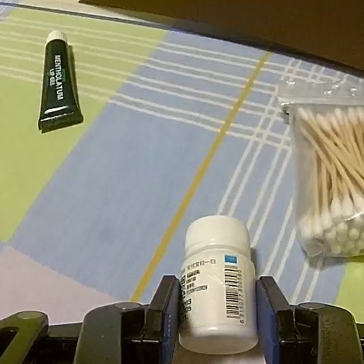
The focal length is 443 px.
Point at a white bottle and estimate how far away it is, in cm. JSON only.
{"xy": [219, 294], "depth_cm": 13.0}
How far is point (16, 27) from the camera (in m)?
0.301
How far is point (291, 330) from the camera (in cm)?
10.0
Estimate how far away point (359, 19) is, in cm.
21.2
